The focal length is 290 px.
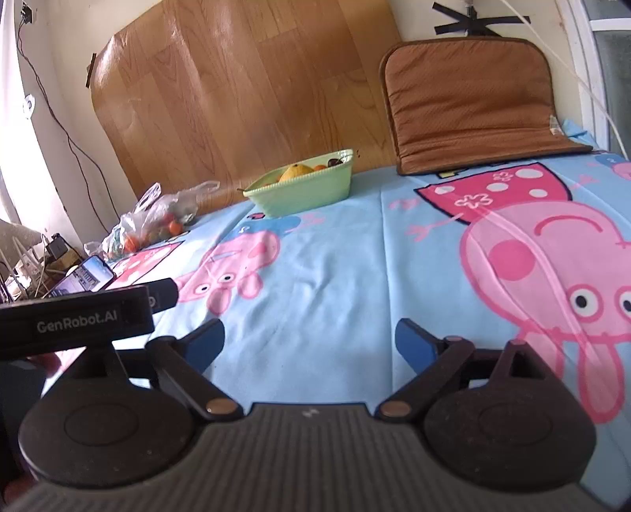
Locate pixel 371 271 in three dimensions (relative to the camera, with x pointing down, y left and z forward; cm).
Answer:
(1.2, -4.7, 23.2)

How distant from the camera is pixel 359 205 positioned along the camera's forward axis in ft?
1.182

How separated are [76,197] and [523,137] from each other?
1055mm

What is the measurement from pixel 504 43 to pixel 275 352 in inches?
23.41

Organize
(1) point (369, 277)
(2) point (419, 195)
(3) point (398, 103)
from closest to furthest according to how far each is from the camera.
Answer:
(1) point (369, 277) < (2) point (419, 195) < (3) point (398, 103)

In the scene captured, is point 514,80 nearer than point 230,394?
No

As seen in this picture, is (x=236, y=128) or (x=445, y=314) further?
(x=236, y=128)

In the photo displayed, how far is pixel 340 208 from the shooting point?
0.370 meters

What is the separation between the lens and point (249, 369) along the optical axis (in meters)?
0.170

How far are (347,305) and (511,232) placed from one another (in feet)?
0.501

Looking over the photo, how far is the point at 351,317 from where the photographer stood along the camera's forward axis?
0.188 meters

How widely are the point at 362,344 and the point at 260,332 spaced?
8.0 cm

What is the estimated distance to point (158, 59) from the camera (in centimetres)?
45.8

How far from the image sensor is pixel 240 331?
214 mm

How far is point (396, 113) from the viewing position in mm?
458

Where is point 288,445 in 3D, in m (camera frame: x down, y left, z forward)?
(0.035, 0.005, 0.046)

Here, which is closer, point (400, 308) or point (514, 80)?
point (400, 308)

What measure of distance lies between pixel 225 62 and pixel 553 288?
1.953ft

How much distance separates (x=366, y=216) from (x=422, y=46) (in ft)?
1.109

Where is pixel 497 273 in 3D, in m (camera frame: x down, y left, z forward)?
(0.011, -0.124, 0.168)

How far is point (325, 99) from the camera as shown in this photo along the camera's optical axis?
0.463 m

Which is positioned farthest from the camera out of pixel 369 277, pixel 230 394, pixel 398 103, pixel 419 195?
pixel 398 103

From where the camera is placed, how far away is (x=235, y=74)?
0.466 meters
